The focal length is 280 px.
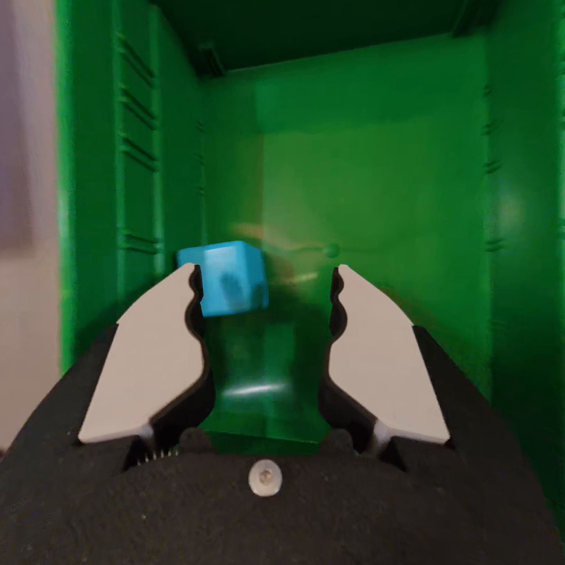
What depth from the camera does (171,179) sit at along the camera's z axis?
163 millimetres

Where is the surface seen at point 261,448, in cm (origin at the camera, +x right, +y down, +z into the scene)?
(-1.4, 10.9, 17.9)

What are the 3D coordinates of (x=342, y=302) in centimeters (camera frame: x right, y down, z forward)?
(2.1, 0.7, 10.1)

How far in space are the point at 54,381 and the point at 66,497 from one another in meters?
0.247

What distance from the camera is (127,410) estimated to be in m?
0.063

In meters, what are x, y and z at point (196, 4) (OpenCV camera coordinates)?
(-0.048, -0.155, 0.157)

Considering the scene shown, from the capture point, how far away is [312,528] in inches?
1.70

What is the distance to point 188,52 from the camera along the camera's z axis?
0.184 meters

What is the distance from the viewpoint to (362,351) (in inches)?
3.21

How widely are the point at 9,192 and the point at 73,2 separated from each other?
0.695ft

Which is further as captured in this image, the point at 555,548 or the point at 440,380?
the point at 440,380

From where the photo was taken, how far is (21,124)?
238mm

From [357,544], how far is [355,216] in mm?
168

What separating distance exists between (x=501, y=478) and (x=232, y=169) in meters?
0.200

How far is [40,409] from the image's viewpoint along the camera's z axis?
0.062 metres

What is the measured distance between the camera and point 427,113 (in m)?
0.178

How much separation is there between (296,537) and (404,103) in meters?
0.218

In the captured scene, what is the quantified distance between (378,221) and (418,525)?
0.533 feet

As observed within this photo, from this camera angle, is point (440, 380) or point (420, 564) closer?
point (420, 564)

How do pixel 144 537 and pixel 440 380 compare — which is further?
pixel 440 380

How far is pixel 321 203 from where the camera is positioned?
0.614 ft
